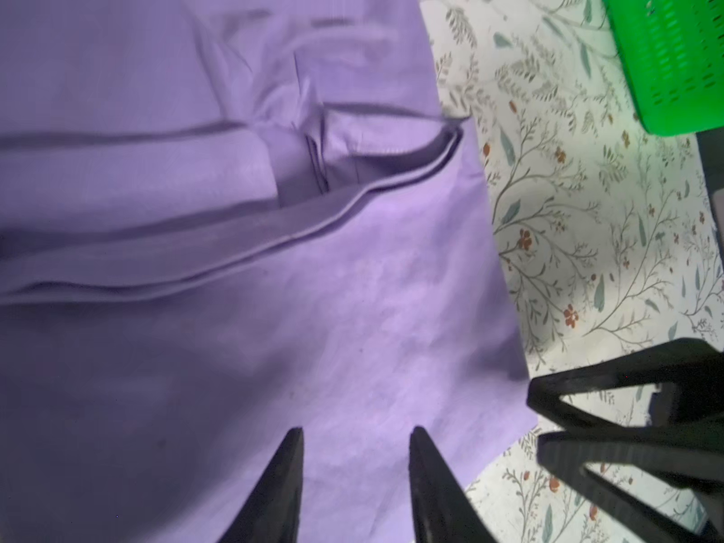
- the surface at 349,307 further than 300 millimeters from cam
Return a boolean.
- false
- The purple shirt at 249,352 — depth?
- 12 centimeters
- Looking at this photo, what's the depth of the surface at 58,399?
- 9 centimeters
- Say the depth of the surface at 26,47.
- 10 centimeters
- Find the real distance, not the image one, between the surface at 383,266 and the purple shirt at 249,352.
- 7 centimeters
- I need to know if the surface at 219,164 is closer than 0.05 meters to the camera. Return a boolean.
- false
